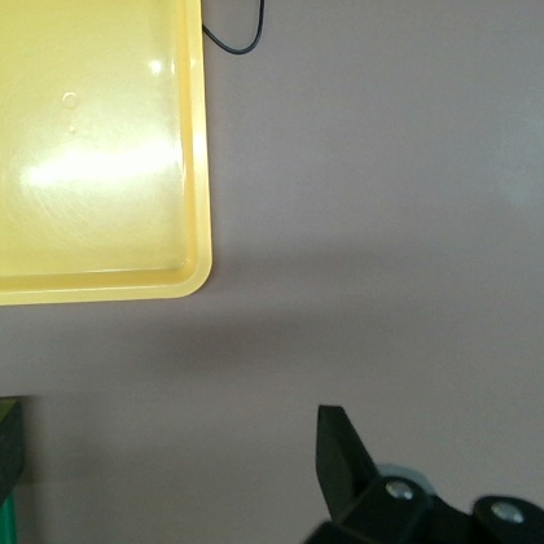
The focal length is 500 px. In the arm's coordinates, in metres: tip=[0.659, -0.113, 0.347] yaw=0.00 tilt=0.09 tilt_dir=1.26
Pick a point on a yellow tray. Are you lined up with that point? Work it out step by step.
Yellow tray: pixel (62, 77)
Spot straight below the gripper: (184, 288)
Offset right in the picture ≈ -0.118 m
Offset up in the picture ≈ 0.208 m
Picture right, in the arm's axes = (cos(yaw), sin(yaw)) = (cos(0.00), sin(0.00)) = (1.000, 0.000)
Picture up, in the arm's axes = (-sin(yaw), cos(yaw)) = (0.000, 1.000)
Move = offset right × picture right + offset up × picture up = -0.118 × (1.000, 0.000) + 0.208 × (0.000, 1.000) = (-0.118, 0.208) m
Goal = tip + move = (0.659, -0.113) + (-0.118, 0.208) = (0.541, 0.095) m
Length of the move = √((-0.118)² + 0.208²) = 0.239 m
Lined up (within 0.02 m)? 0.239 ≥ 0.02, so no
